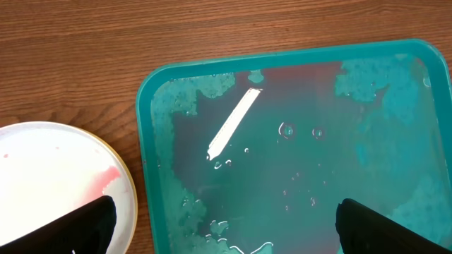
Compared with the jaws, the round plate located at (x=57, y=176) is off to the left.
Measured from the camera, the round plate located at (x=57, y=176) is 24.5 cm away.
